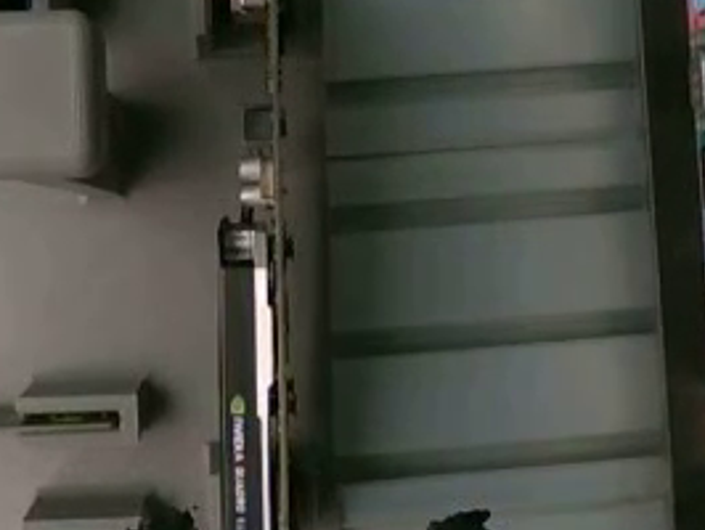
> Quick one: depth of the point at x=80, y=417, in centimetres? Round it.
30 centimetres.
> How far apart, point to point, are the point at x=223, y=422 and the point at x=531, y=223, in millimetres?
134 millimetres.
